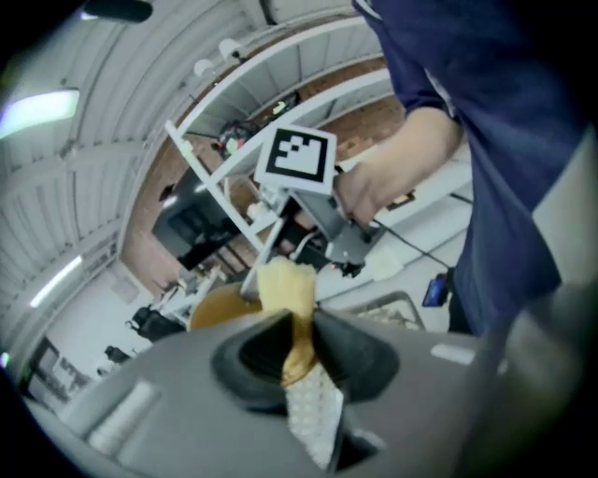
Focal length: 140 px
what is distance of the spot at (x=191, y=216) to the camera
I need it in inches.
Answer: Close to 41.5 in.
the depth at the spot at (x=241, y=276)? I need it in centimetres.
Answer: I'd estimate 138.7 cm.
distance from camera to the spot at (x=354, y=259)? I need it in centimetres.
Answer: 14.7 cm from the camera.
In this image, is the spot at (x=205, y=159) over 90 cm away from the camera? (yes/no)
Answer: yes
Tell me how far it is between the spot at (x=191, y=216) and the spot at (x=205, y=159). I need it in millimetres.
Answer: roughly 683 mm
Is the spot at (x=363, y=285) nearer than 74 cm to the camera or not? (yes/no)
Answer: no
